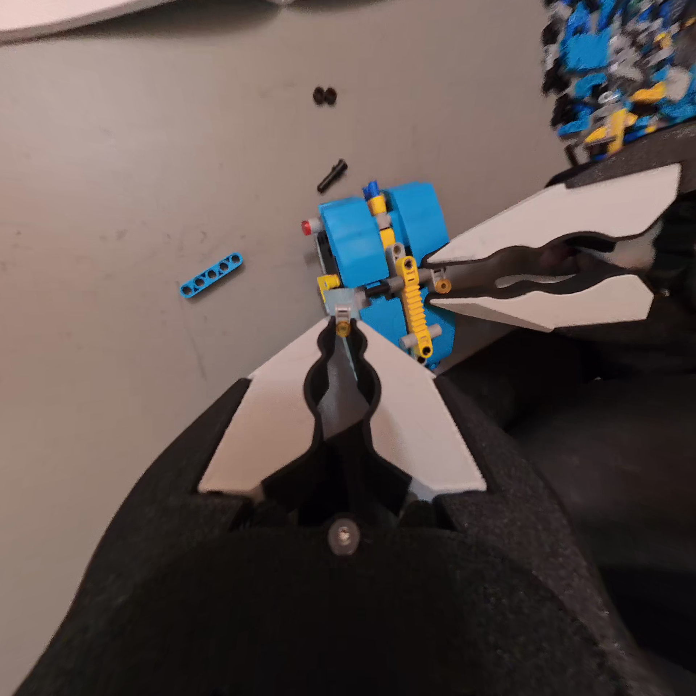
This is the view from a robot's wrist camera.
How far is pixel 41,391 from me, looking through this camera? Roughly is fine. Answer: That's 15 cm.
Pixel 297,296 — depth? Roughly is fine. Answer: It's about 19 cm away.
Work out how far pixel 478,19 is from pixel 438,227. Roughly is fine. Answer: Straight line: 19 cm.
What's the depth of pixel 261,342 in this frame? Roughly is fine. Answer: Maybe 19 cm.
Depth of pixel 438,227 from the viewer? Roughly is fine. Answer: About 16 cm.
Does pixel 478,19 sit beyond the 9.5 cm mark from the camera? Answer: yes
